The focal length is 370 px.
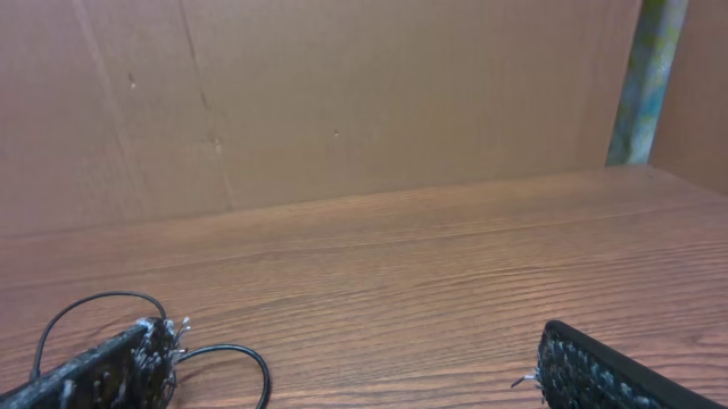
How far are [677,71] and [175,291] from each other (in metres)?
0.80

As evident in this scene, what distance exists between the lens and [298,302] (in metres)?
0.40

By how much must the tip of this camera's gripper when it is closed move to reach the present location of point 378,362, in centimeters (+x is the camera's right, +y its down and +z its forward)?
(1.5, 10.3, 22.1)

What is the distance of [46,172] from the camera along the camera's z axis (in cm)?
58.5

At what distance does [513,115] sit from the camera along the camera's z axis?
0.61 m

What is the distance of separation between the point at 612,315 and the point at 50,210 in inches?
31.67

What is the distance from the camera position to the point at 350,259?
46.4cm

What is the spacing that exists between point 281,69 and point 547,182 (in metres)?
0.47

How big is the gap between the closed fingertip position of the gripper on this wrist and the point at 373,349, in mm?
254

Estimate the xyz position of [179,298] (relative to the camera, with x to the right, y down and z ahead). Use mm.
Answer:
(-209, 110, 424)

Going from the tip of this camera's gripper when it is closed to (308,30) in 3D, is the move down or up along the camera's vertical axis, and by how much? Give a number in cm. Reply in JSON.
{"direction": "up", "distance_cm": 28.5}

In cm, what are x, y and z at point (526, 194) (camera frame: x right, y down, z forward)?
(26.3, -1.3, 58.5)

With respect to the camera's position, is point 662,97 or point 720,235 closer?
point 720,235

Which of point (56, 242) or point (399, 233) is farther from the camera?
point (56, 242)

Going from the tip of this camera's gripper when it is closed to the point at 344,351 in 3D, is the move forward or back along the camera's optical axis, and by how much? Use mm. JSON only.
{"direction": "forward", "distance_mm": 235}

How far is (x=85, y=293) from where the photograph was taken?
448 mm

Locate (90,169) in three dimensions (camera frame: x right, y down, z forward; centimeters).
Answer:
(-43.5, -5.3, 58.9)

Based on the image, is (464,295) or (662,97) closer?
(464,295)

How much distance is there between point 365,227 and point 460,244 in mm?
137

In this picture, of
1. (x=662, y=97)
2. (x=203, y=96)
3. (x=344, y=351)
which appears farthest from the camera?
(x=662, y=97)

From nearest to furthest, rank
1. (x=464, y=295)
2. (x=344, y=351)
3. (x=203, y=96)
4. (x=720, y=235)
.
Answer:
1. (x=344, y=351)
2. (x=464, y=295)
3. (x=720, y=235)
4. (x=203, y=96)

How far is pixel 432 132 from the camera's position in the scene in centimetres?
60.6

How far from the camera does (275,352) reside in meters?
0.34

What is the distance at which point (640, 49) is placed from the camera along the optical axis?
582mm

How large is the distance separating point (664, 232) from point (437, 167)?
31.9 centimetres

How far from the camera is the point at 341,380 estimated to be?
0.30m
